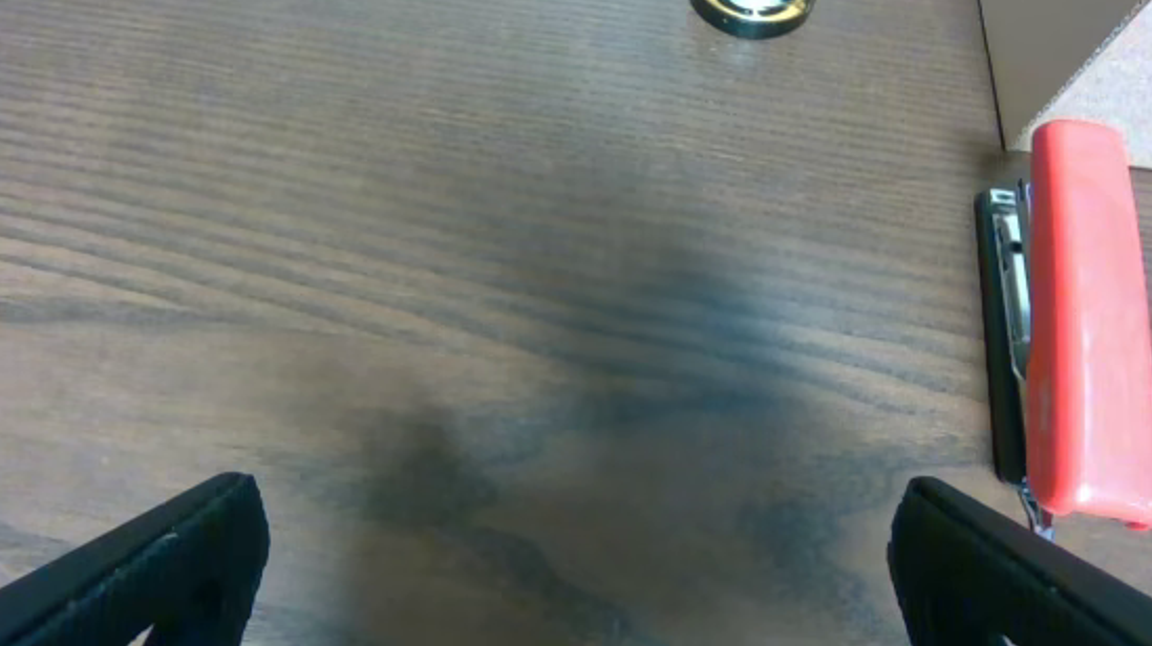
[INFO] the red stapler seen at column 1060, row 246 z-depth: 16.4 centimetres
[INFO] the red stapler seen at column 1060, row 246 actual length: 9.7 centimetres
